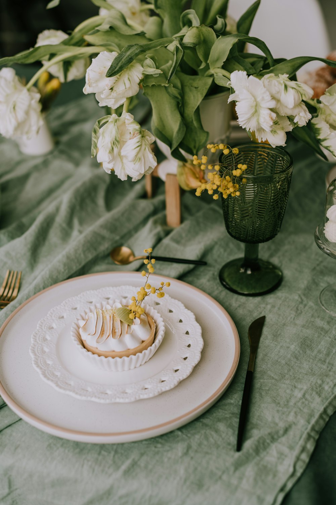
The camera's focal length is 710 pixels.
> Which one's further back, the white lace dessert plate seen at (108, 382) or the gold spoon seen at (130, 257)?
The gold spoon.
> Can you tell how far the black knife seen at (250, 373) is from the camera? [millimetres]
Around 778 millimetres.
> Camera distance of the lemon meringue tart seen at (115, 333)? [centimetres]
Around 76.5 centimetres.
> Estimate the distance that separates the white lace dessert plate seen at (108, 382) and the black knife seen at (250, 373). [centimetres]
Around 15.5 centimetres.
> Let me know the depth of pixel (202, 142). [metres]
Around 0.911 metres.
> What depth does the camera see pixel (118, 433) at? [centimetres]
Around 70.3 centimetres.
